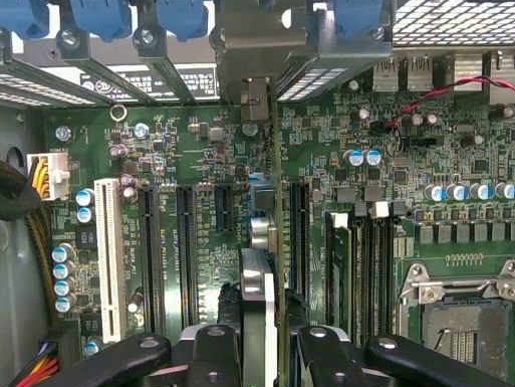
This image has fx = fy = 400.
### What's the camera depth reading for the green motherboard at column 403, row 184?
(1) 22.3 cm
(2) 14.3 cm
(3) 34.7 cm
(1)

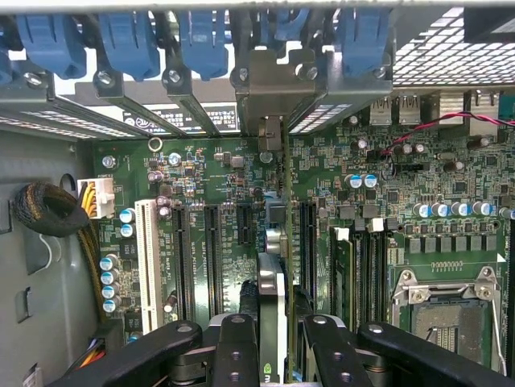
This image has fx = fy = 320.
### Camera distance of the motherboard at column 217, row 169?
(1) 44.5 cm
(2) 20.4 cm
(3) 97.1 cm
(2)

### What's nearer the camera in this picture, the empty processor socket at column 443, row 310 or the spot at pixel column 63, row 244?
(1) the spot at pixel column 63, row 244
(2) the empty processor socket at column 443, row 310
(1)

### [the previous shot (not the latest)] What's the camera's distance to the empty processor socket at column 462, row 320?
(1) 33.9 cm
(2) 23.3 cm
(2)

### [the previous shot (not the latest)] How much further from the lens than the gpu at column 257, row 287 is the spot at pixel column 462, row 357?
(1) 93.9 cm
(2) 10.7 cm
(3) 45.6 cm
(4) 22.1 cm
(2)

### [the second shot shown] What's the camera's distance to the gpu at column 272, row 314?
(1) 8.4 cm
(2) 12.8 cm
(2)

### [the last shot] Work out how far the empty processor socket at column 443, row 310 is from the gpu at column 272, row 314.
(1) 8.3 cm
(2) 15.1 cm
(2)

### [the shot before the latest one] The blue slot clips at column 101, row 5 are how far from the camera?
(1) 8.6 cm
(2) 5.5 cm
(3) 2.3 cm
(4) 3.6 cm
(1)

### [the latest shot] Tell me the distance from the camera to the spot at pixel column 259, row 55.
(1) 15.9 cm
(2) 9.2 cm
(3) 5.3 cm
(2)

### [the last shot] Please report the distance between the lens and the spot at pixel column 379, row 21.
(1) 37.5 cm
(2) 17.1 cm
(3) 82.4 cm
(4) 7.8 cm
(4)

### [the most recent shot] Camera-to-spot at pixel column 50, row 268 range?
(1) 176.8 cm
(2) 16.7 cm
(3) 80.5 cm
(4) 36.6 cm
(2)

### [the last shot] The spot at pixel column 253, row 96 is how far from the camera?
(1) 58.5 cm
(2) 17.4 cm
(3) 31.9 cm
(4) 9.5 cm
(4)

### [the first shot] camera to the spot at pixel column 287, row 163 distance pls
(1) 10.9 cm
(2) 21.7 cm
(2)

